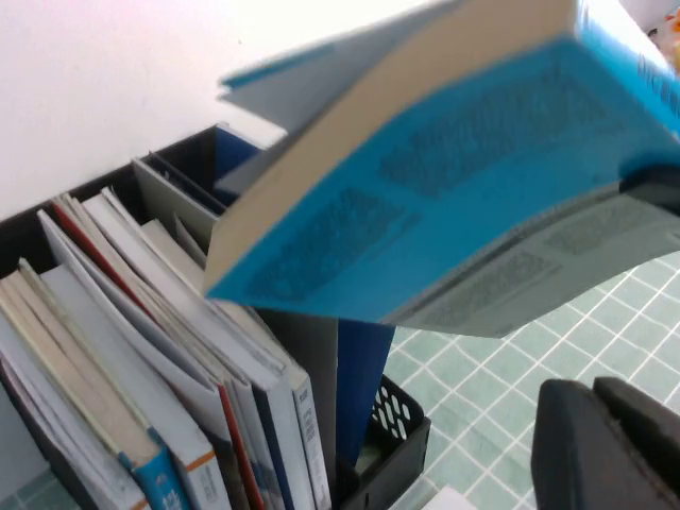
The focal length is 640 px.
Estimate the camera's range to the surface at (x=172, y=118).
Around 53.3 cm

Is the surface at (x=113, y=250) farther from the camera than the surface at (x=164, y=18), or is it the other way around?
The surface at (x=164, y=18)

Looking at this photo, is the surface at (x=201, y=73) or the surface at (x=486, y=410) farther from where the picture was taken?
The surface at (x=486, y=410)

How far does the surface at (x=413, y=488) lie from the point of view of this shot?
Around 60.7 cm

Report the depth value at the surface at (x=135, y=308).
Around 36.7 cm

